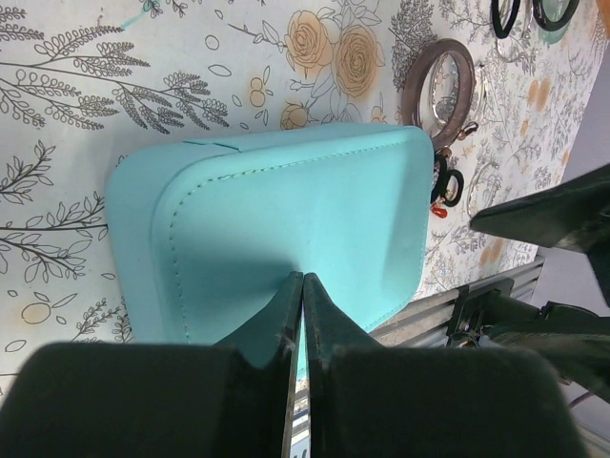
Of the spot at column 85, row 152 and the spot at column 351, row 253, the lower depth value goes to the spot at column 85, row 152.
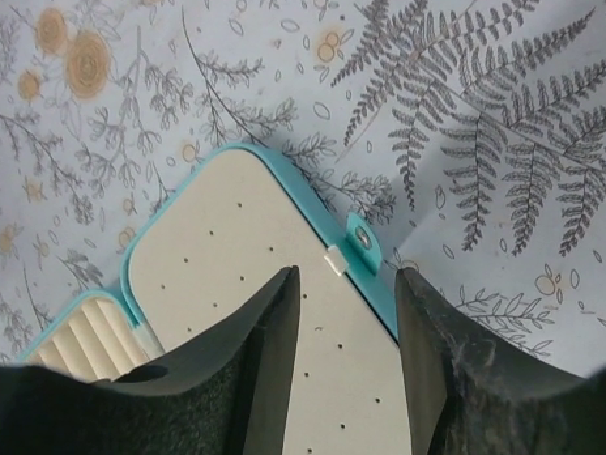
Of the spot at column 67, row 177 and the spot at column 440, row 323, the lower depth value goes to the spot at column 440, row 323.
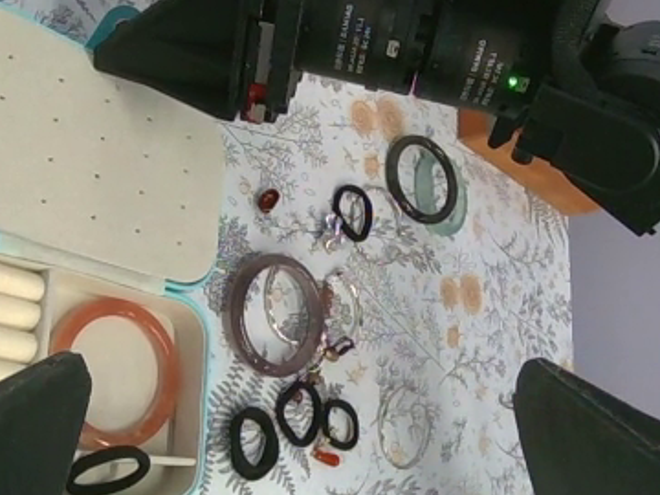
Of the spot at column 22, row 391 and the spot at column 110, row 55, the lower depth value goes to the spot at column 22, row 391.
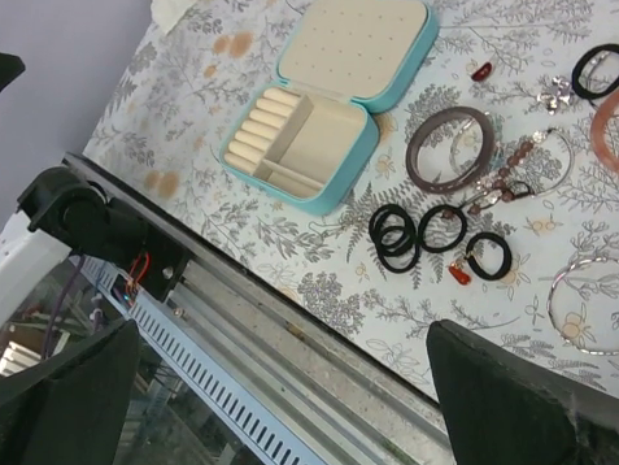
Of the spot at column 440, row 224 and the spot at column 239, row 346, the lower depth value goes to the spot at column 440, row 224.
